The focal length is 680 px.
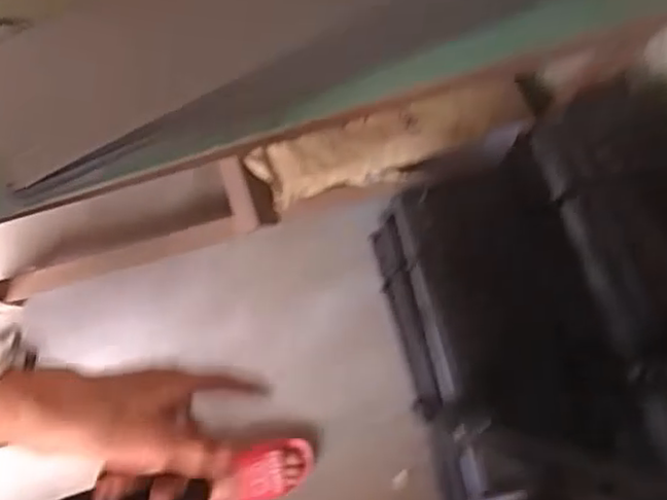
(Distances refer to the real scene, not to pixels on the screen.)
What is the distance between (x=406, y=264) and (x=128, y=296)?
49.0 centimetres

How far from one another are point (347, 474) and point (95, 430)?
0.889m

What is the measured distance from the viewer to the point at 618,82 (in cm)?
84.5

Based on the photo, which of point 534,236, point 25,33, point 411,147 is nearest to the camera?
point 25,33

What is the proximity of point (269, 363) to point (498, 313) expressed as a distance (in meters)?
0.478

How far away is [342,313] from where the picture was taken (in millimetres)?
1186

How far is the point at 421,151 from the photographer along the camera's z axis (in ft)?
3.627

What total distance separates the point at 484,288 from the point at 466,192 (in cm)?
12.4

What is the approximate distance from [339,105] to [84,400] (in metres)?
0.399

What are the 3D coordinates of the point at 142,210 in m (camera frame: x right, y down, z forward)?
(-0.344, -0.071, 1.202)

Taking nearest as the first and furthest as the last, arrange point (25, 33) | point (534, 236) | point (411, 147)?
point (25, 33)
point (534, 236)
point (411, 147)

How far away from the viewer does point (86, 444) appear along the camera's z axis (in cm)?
35.9

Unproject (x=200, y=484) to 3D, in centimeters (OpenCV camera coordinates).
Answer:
(-20.3, 35.7, 102.5)

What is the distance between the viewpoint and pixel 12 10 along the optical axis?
66.1 centimetres

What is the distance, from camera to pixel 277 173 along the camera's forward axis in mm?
1095

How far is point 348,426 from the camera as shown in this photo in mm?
1181

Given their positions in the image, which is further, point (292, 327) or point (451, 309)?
point (292, 327)

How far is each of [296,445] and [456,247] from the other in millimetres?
482

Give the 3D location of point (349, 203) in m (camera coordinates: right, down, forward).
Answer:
(0.026, -0.079, 1.151)

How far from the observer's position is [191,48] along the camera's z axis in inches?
26.42

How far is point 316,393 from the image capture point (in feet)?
3.896

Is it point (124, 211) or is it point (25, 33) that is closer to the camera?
point (25, 33)
